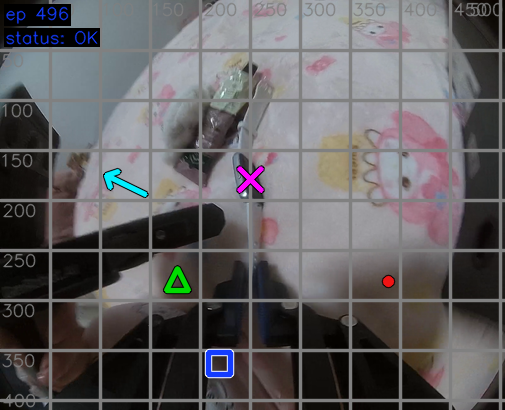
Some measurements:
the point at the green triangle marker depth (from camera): 15.7 cm
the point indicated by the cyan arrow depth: 29.6 cm
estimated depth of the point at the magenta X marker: 13.4 cm
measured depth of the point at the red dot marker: 7.8 cm
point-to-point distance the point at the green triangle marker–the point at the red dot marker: 15.9 cm
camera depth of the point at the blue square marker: 11.4 cm
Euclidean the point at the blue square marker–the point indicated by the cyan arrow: 36.5 cm
